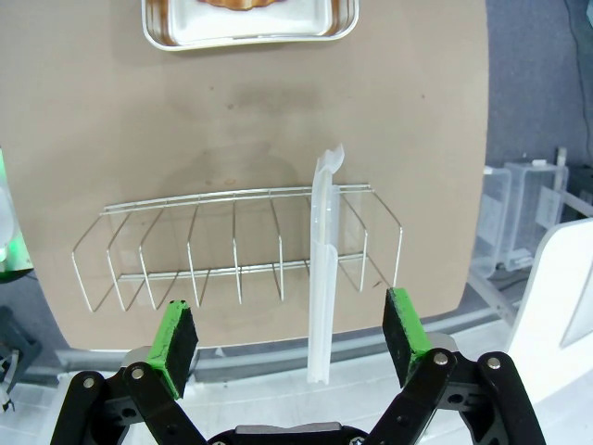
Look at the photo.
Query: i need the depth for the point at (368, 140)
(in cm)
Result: It's about 35.2 cm away.
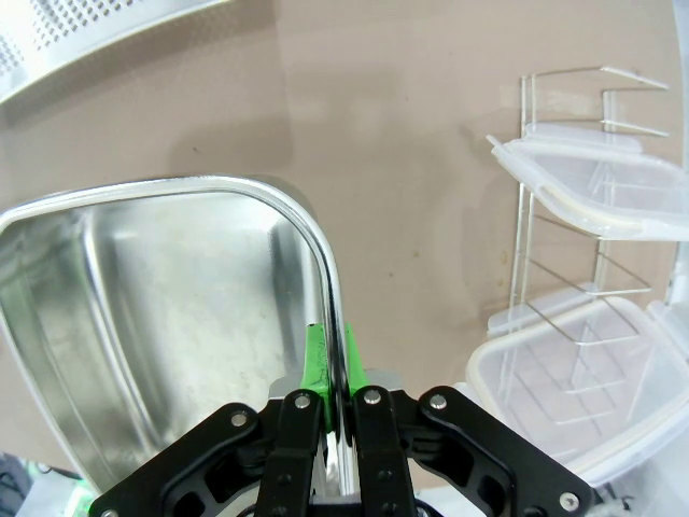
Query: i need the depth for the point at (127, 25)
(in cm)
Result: It's about 24.7 cm away.
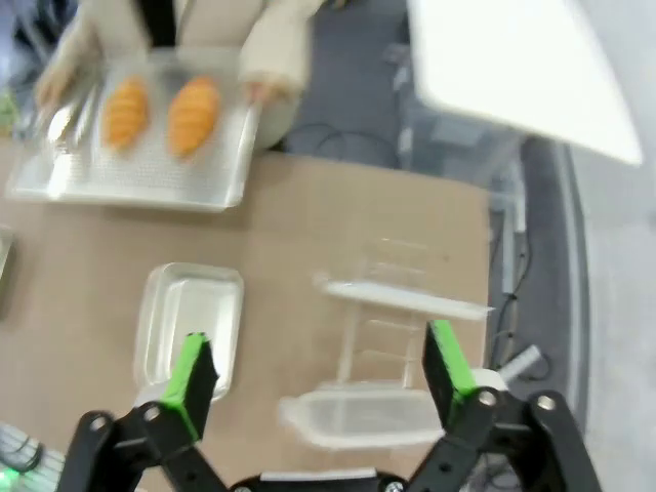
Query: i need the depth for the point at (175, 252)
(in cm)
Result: It's about 55.7 cm away.
